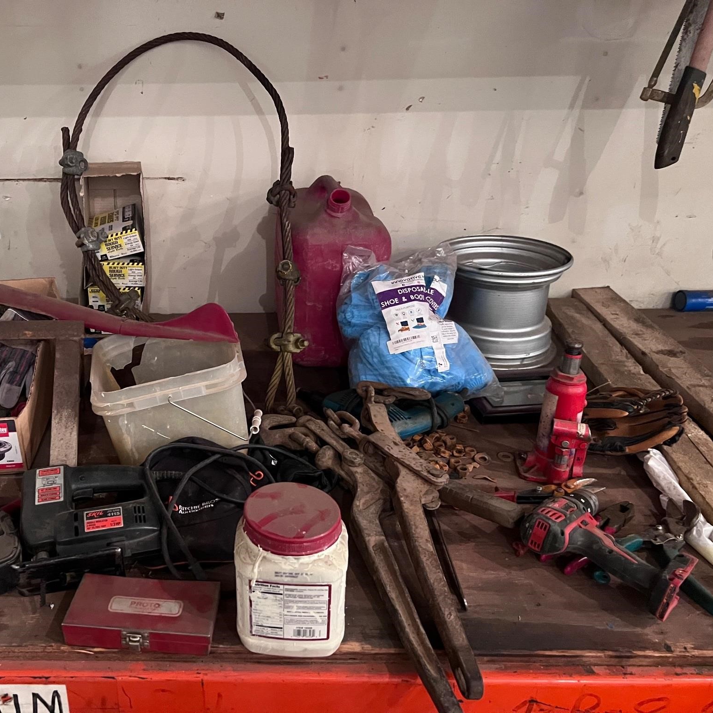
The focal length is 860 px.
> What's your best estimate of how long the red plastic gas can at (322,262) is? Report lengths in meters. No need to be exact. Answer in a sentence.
The longest measurement of the red plastic gas can at (322,262) is around 0.3 m.
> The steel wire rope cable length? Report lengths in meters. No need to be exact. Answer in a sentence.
The physical length of the steel wire rope cable comes to roughly 0.7 m.
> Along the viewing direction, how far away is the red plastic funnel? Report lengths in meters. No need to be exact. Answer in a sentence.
The distance between the camera and the red plastic funnel comes out to 1.4 m.
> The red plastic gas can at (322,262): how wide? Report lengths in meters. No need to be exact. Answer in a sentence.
The real width of the red plastic gas can at (322,262) is roughly 0.2 m.
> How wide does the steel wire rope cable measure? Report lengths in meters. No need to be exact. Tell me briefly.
The steel wire rope cable measures 0.4 m across.
